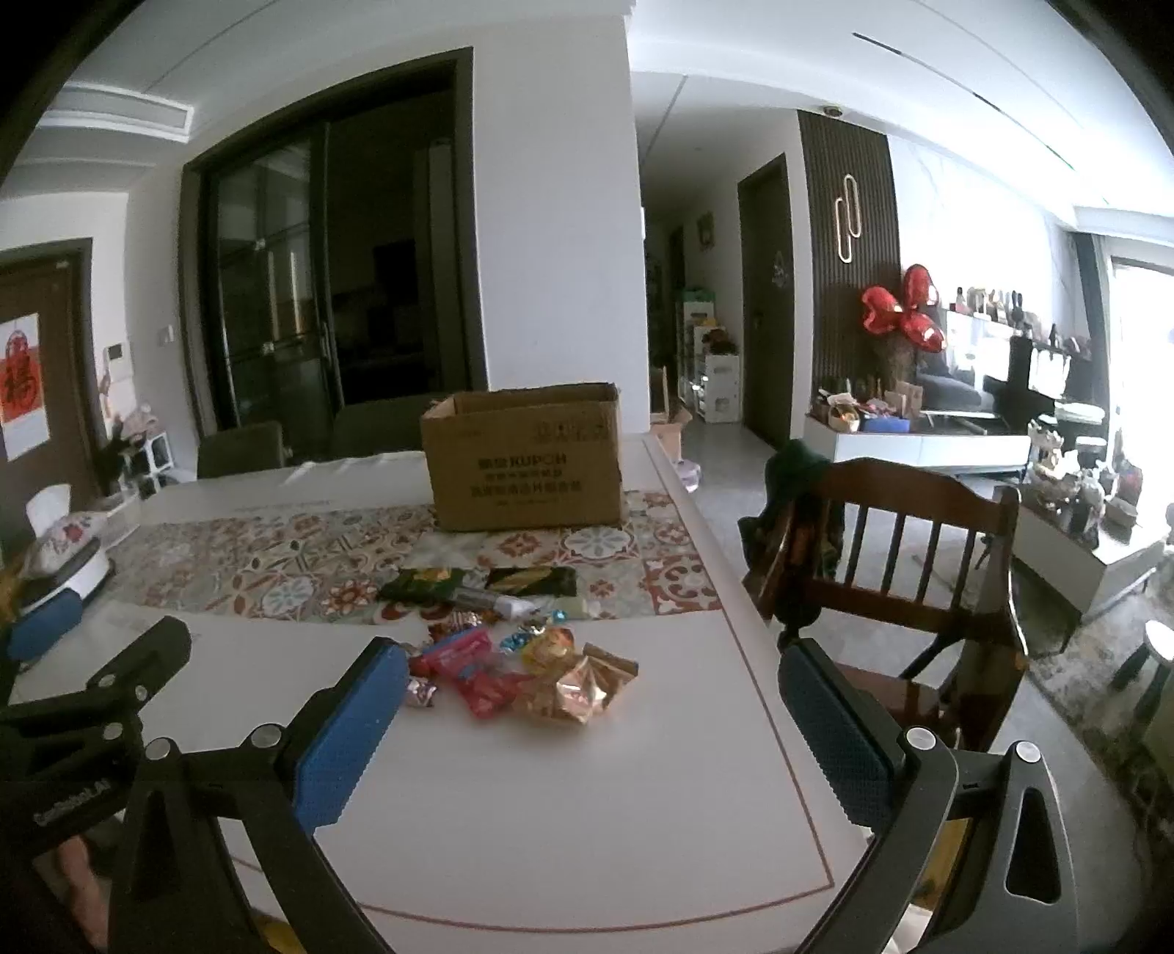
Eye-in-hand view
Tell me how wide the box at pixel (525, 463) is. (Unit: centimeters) Around 22.5 centimeters
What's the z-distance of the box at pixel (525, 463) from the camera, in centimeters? Around 51.0 centimeters
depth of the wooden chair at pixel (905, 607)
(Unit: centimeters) Around 50.0 centimeters
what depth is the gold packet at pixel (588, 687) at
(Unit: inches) Around 11.1 inches
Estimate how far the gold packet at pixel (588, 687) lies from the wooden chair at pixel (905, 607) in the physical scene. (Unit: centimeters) Around 48.1 centimeters
